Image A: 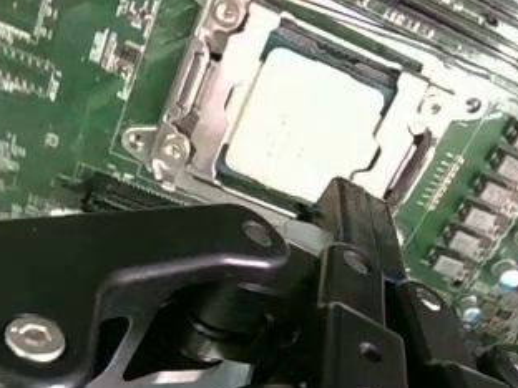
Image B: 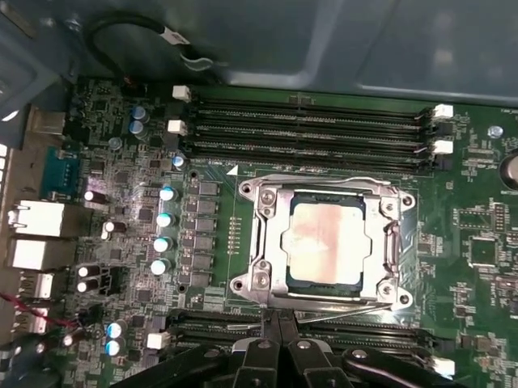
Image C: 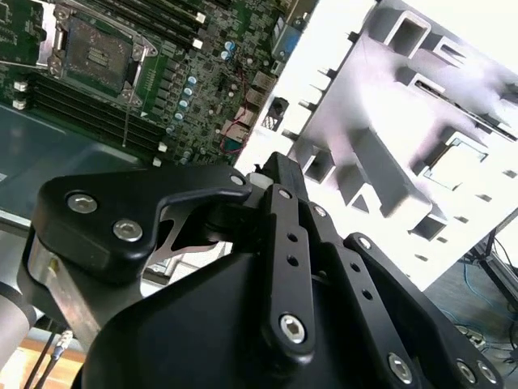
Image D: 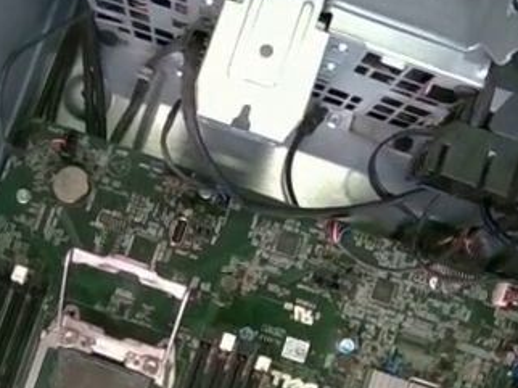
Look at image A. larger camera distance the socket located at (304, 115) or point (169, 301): the socket located at (304, 115)
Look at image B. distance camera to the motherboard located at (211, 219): 18.1 centimeters
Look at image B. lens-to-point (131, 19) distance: 14.0 centimeters
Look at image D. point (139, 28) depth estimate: 35.3 centimeters
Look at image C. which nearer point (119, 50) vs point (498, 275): point (119, 50)
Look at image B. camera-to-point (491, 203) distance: 18.7 centimeters
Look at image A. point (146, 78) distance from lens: 21.2 centimeters
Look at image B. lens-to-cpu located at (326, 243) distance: 17.7 centimeters
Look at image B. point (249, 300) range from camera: 18.1 centimeters
